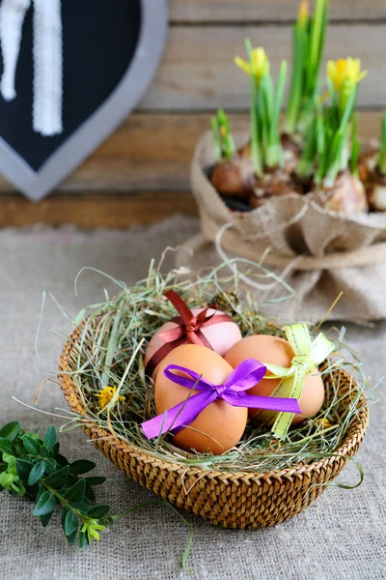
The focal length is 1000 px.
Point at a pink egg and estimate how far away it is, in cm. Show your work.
Pixel: (210, 333)
Edge pixels: (146, 349), (239, 329)
Apparent size = sqrt((239 - 146)^2 + (349 - 329)^2) = 95 px
Real size ≈ 5.8 cm
Distance = focal length * real size / apparent size = 1000 * 5.8 / 95 = 61.1 cm
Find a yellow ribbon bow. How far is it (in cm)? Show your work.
Pixel: (295, 371)
Edge pixels: (272, 431), (309, 331)
Apparent size = sqrt((309 - 272)^2 + (431 - 331)^2) = 107 px
Real size ≈ 6.1 cm
Distance = focal length * real size / apparent size = 1000 * 6.1 / 107 = 57.0 cm
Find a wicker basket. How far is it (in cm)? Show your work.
Pixel: (212, 483)
Edge pixels: (88, 437), (322, 489)
Apparent size = sqrt((322 - 88)^2 + (489 - 437)^2) = 240 px
Real size ≈ 12.7 cm
Distance = focal length * real size / apparent size = 1000 * 12.7 / 240 = 52.9 cm
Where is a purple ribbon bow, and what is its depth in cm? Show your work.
Pixel: (214, 393)
Edge pixels: (141, 424), (295, 399)
Apparent size = sqrt((295 - 141)^2 + (424 - 399)^2) = 156 px
Real size ≈ 8.5 cm
Distance = focal length * real size / apparent size = 1000 * 8.5 / 156 = 54.5 cm
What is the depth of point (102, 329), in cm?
62.4
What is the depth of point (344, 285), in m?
0.774
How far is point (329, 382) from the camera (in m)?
0.605
